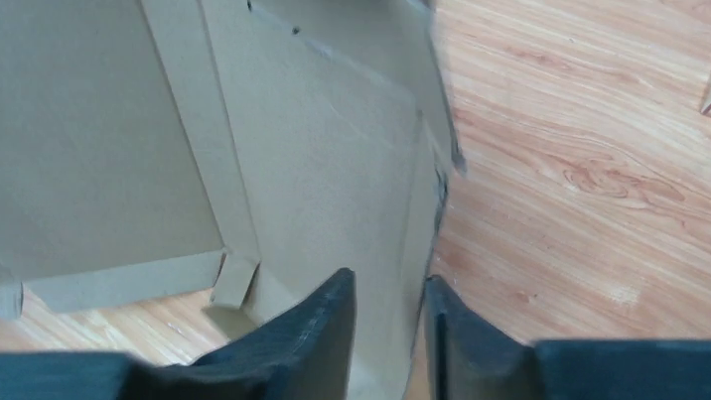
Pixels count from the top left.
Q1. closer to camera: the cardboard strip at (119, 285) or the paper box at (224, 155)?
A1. the paper box

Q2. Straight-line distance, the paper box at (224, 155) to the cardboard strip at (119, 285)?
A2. about 15 centimeters

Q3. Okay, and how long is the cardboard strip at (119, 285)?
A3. about 12 centimeters

